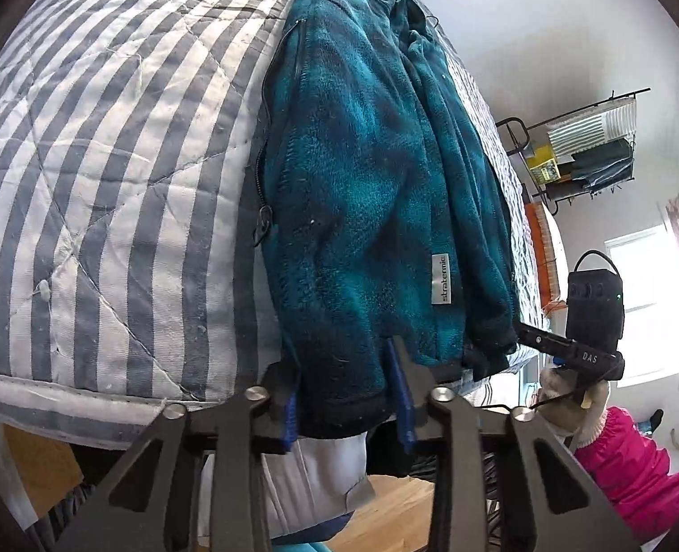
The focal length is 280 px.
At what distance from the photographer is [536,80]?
52.45 inches

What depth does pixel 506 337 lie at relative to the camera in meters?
0.175

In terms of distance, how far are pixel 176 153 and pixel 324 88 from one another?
0.081 metres

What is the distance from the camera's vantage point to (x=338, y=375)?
0.101 meters

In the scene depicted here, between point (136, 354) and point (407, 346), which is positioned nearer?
point (136, 354)

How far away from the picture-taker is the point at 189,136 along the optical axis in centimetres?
10.3

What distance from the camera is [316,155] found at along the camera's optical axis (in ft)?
0.372

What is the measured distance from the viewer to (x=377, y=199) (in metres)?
0.137

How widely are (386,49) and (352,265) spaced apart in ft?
0.724

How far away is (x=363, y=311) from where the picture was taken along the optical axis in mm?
117

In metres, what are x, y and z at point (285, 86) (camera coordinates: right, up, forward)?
(-0.029, 0.100, 0.119)

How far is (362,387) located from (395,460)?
0.475 metres

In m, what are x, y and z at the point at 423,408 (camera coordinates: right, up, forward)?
(0.026, -0.040, 0.074)

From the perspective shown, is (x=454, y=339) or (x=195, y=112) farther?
(x=454, y=339)

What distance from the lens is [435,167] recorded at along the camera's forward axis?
18.0 centimetres

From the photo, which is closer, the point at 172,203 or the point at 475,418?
the point at 475,418

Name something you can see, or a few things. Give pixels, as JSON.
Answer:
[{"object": "striped bed", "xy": [114, 178]}]

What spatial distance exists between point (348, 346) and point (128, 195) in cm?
10.8
